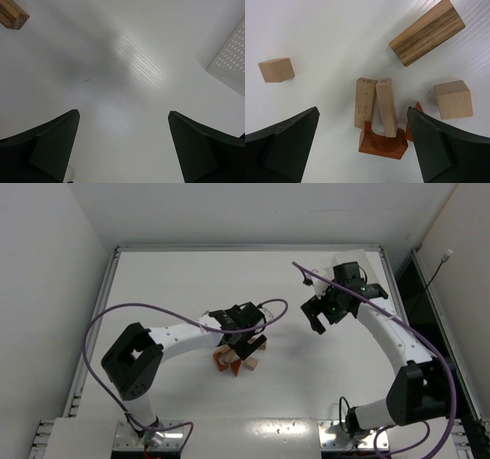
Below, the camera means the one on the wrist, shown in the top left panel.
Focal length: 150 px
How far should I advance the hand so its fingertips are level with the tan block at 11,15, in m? roughly 0.140 metres
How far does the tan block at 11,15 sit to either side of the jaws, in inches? left: 6.1 inches
